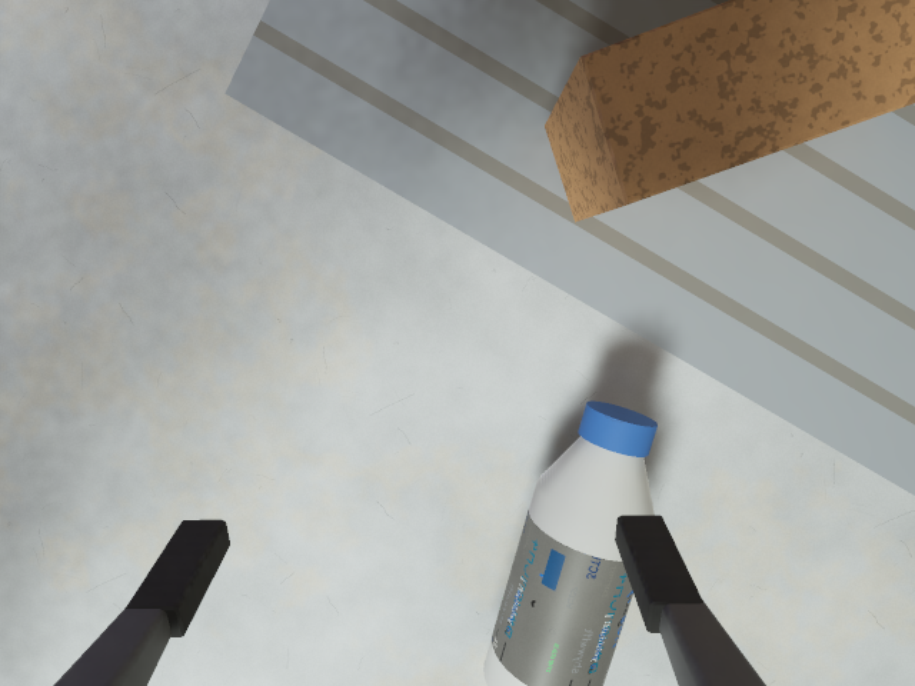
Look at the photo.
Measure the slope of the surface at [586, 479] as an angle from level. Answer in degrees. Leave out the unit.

42

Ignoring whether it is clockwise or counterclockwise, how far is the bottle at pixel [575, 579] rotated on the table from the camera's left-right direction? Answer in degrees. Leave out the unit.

76

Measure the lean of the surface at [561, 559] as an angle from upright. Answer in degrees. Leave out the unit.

60

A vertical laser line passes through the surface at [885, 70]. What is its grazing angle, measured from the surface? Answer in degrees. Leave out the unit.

90

